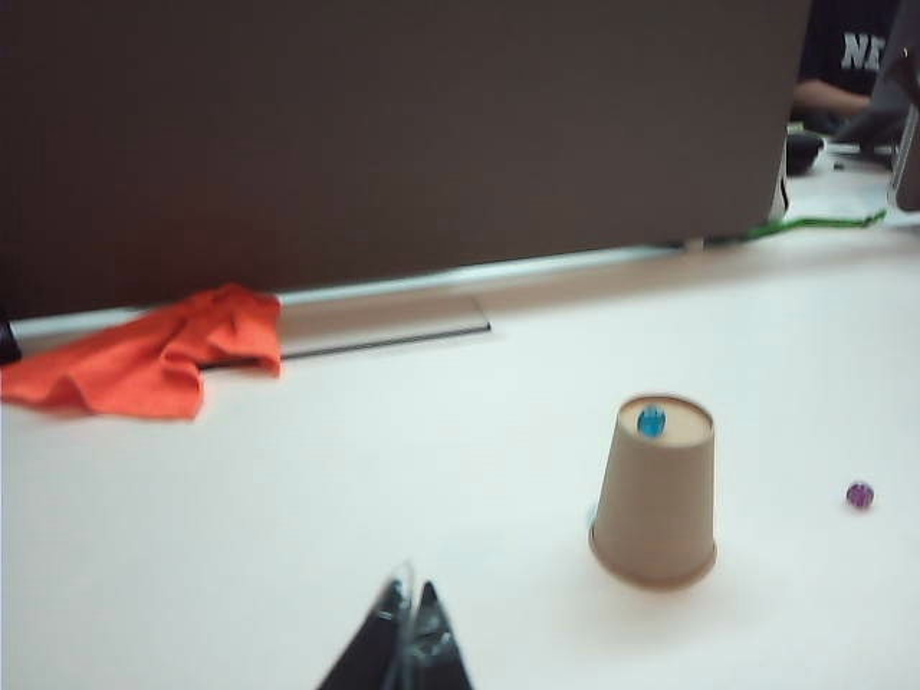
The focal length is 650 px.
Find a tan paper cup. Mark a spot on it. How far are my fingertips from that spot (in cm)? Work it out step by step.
Where the fingertips would meet: at (408, 608), depth ≈ 9.5 cm
Tan paper cup: at (654, 493), depth ≈ 35.6 cm
Ahead = object depth - fingertip depth = 35.6 - 9.5 = 26.1 cm
Right of the fingertips ≈ 10.9 cm
Down from the fingertips ≈ 4.2 cm
Straight-line distance = √(ahead² + right² + down²) = √(26.1² + 10.9² + 4.2²) = 28.6 cm
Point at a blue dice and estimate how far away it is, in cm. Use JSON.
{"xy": [651, 423], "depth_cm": 36.1}
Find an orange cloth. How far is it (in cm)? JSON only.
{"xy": [151, 352], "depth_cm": 62.2}
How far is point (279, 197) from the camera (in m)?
0.68
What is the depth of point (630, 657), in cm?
34.1
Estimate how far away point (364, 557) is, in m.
0.41
